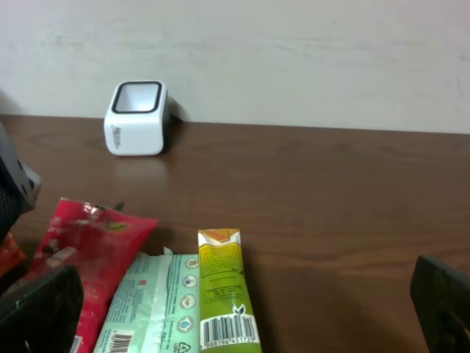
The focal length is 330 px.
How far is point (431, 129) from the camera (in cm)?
58.2
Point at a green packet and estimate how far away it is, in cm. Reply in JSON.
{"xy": [153, 316], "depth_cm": 24.9}
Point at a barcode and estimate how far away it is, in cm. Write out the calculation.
Location: (226, 329)
Edges: (200, 333), (256, 327)
Apparent size = sqrt((256 - 200)**2 + (333 - 327)**2) = 56 px
Real size ~ 3.4 cm
Depth = focal length * real size / apparent size = 330 * 3.4 / 56 = 20.0 cm
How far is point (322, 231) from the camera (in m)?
0.363
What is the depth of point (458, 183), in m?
0.440
